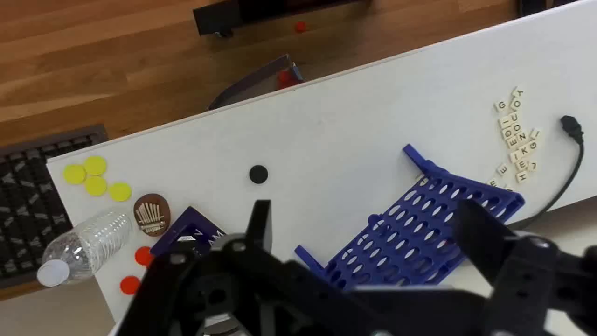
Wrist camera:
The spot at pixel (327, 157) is 0 cm above the table.
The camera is 58 cm above the table.
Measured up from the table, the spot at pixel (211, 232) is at 3 cm.
